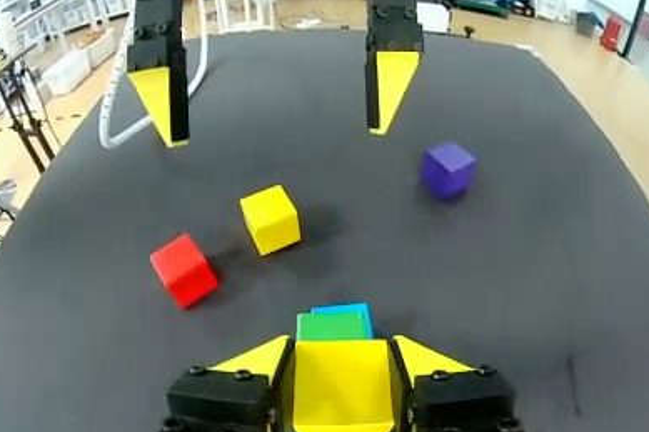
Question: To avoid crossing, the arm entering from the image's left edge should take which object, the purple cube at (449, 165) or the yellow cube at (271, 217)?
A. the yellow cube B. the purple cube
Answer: A

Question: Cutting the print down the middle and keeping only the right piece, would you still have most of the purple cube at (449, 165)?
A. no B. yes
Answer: B

